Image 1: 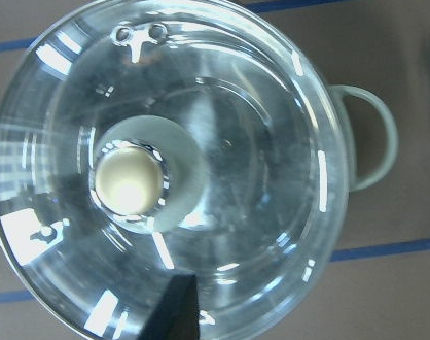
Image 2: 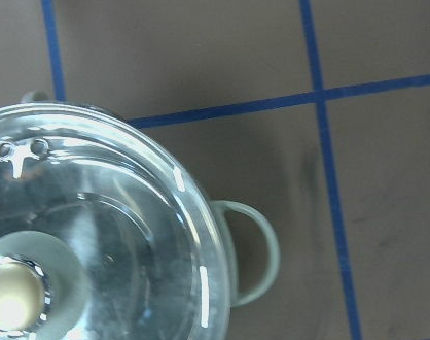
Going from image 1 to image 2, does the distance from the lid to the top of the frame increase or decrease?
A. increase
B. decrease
A
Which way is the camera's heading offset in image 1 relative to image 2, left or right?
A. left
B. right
A
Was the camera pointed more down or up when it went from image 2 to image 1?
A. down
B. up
A
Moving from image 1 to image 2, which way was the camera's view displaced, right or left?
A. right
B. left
A
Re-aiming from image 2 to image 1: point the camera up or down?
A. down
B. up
A
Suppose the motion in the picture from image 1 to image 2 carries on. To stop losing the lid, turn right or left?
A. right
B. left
B
